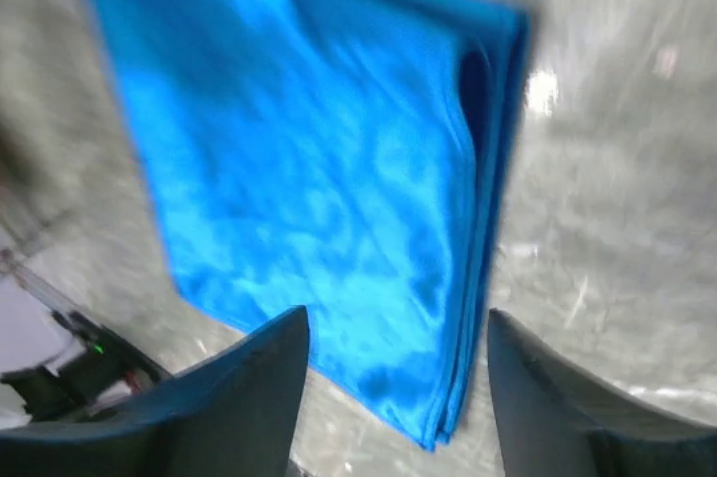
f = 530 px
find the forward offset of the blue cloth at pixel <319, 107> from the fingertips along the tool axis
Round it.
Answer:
about 0.11 meters
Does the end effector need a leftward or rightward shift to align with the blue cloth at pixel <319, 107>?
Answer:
left
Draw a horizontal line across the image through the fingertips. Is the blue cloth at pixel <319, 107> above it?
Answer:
yes
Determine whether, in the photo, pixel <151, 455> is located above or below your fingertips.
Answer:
below
